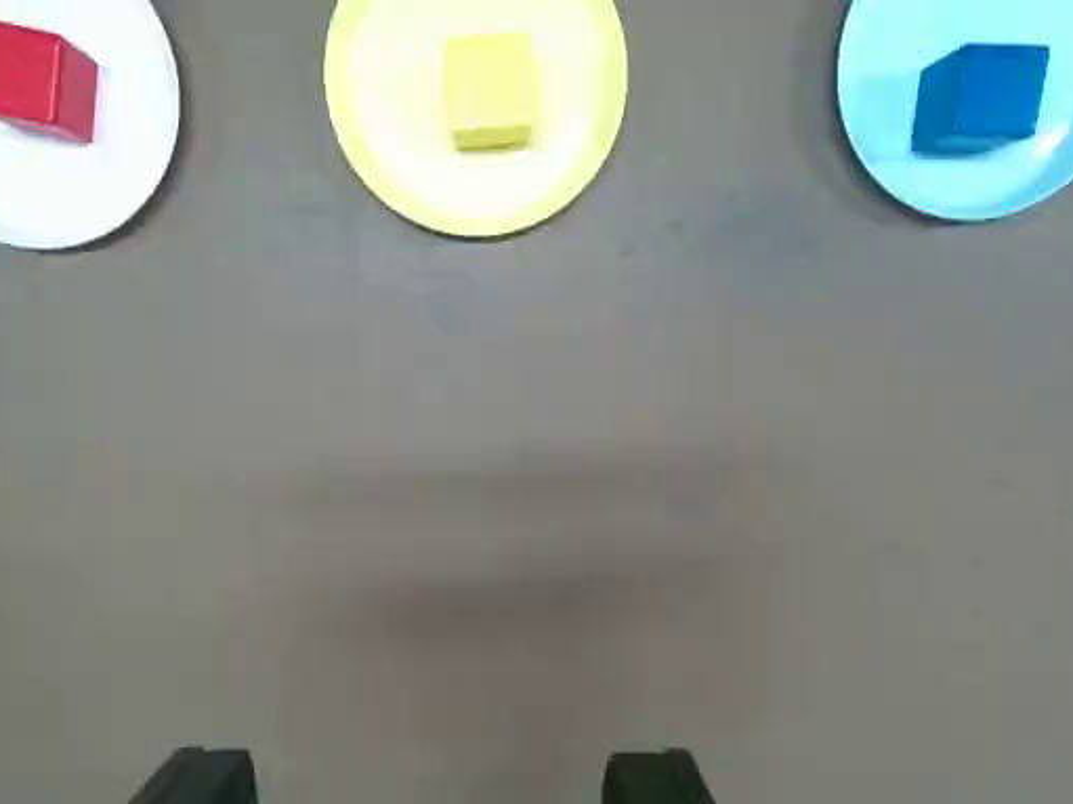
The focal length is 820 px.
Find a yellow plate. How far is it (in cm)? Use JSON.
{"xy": [385, 43], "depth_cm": 49.8}
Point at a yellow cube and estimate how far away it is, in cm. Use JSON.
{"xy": [488, 68], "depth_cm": 45.3}
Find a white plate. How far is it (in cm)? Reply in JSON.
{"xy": [30, 189], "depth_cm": 51.3}
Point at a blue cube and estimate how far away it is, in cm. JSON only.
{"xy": [977, 103], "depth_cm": 46.7}
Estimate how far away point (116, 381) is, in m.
0.545
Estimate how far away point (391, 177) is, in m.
0.511
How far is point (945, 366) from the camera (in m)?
0.553
